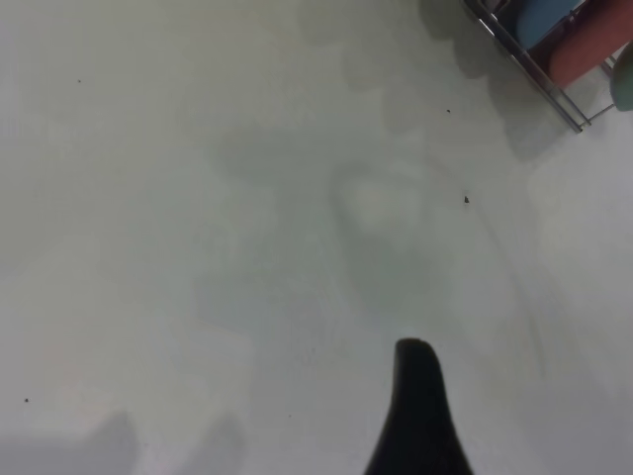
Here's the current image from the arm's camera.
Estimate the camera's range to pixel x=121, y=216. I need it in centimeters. approx. 29.3 cm
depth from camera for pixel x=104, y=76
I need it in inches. approx. 12.2 in
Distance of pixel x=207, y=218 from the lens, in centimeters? approx. 31.2 cm
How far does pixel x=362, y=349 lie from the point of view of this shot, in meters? approx. 0.329 m
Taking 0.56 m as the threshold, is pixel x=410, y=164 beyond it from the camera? no
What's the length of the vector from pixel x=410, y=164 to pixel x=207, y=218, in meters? approx. 0.142 m
